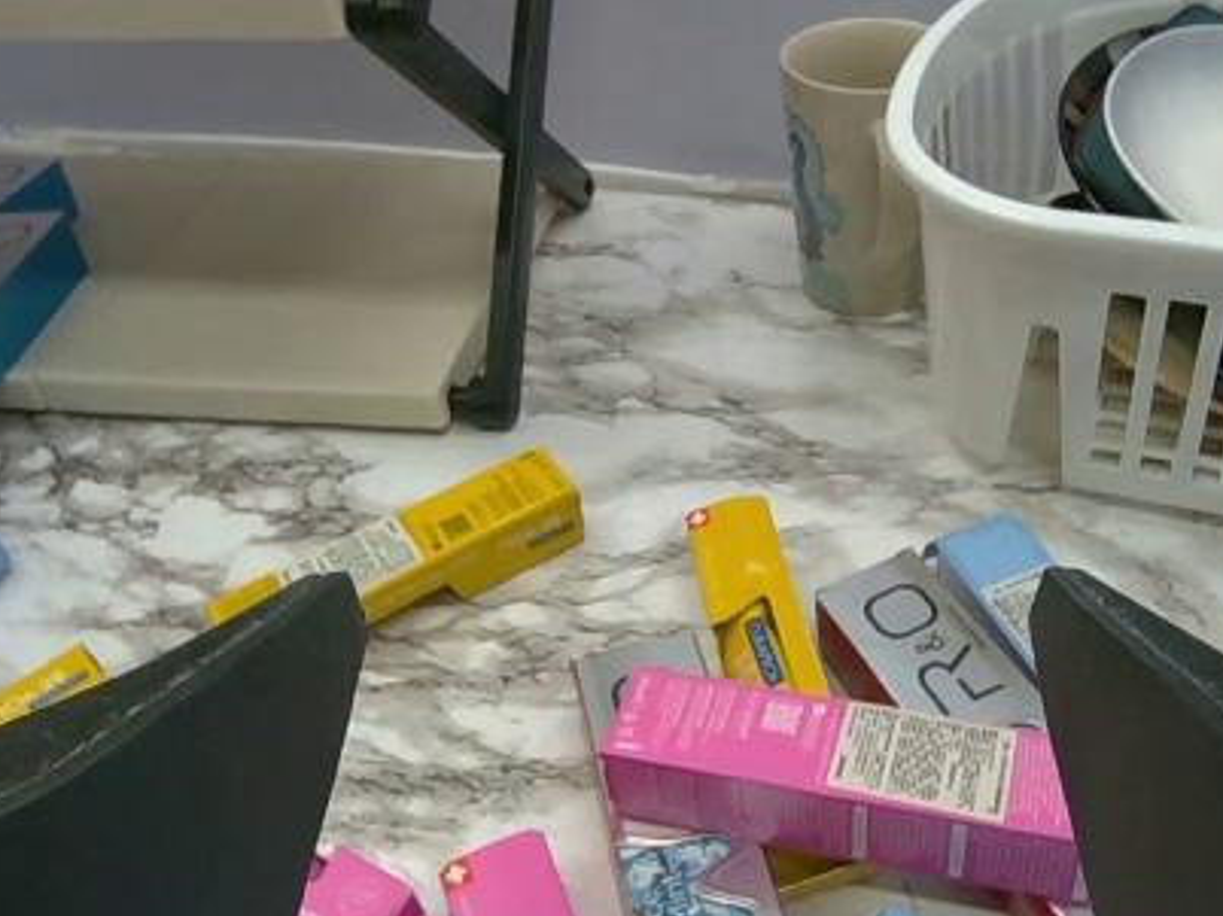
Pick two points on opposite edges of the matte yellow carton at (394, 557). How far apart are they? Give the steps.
Actual size ~ 3.9 cm
Endpoints: (377, 521), (415, 600)
Size in the image = sqrt((415 - 377)**2 + (600 - 521)**2) = 88 px
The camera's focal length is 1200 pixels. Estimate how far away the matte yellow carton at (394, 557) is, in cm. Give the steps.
Depth = focal length * actual size / size in the image = 1200 * 3.9 / 88 = 53.2 cm
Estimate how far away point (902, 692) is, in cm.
42.8
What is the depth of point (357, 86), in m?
0.835
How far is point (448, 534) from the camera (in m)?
0.513
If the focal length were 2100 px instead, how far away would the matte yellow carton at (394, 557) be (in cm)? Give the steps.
Depth = focal length * actual size / size in the image = 2100 * 3.9 / 88 = 93.1 cm
